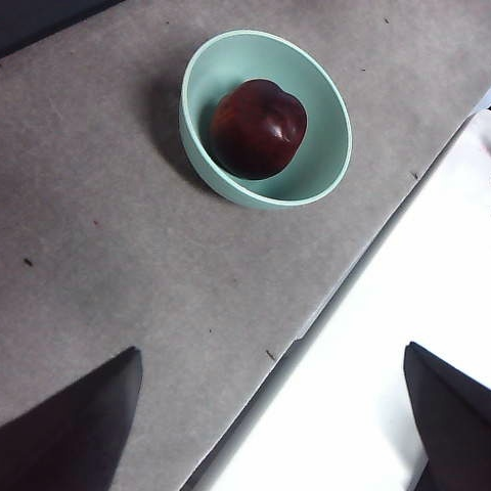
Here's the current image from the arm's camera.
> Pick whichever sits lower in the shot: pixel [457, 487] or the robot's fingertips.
Pixel [457, 487] is lower in the shot.
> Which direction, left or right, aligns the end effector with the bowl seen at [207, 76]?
Left, as far as I can tell.
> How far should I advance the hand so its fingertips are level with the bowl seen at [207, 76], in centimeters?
22.5 cm ahead.
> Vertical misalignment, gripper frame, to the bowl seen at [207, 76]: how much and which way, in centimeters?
About 6.9 cm up.
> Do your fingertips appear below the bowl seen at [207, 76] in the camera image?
Yes.
